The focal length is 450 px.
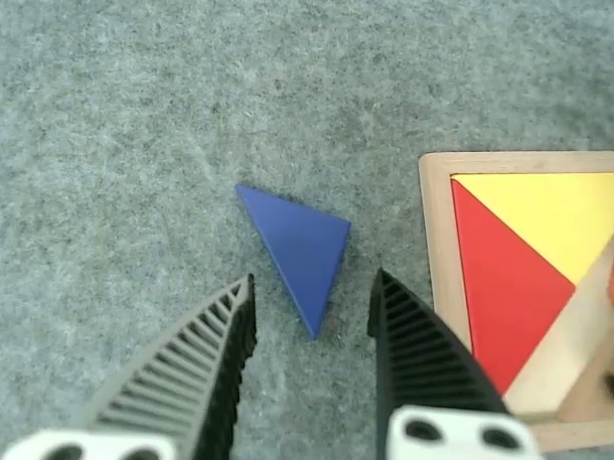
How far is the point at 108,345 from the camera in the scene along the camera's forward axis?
0.17 m

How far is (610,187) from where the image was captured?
0.20 metres

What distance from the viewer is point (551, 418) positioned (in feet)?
0.59

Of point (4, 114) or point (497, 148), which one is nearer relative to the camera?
point (4, 114)

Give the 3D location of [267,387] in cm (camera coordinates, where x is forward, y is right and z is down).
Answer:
(17.1, -1.5, 5.9)

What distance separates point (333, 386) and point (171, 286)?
73 mm

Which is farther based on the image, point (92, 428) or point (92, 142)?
point (92, 142)

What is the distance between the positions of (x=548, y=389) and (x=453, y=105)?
0.420ft

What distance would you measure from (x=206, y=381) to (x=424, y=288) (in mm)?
121

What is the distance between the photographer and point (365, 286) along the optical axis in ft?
0.61

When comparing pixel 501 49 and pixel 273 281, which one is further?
pixel 501 49

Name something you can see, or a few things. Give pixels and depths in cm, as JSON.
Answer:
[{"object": "blue triangle", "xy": [299, 247], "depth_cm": 17.5}]

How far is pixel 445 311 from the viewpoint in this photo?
0.18m

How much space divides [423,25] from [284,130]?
0.09 metres

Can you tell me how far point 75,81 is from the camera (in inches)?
7.38

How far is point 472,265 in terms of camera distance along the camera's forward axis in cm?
18.5

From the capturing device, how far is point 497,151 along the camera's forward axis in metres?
0.21

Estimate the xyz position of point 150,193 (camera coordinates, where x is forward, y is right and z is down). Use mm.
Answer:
(181, -62, -14)
